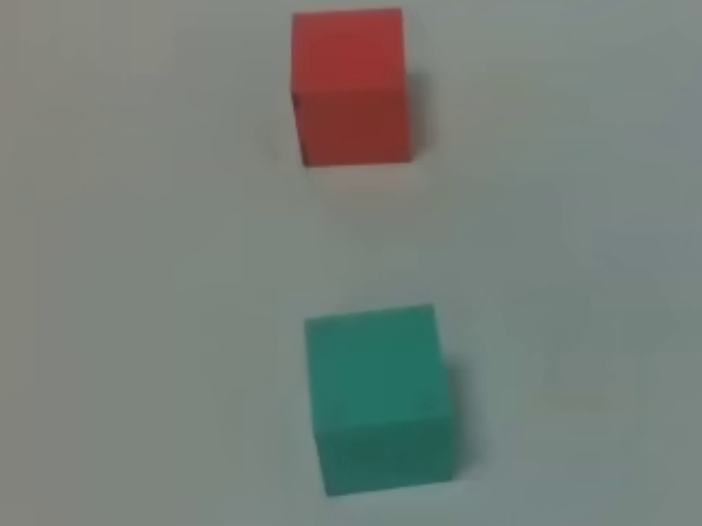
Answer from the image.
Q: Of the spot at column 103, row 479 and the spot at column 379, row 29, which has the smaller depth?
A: spot at column 103, row 479
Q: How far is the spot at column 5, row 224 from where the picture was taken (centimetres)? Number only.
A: 47.4
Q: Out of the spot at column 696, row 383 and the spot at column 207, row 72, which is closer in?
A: spot at column 696, row 383
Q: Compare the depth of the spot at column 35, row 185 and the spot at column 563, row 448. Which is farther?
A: spot at column 35, row 185
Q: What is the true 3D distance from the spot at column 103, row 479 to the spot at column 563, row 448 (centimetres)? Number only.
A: 14.0
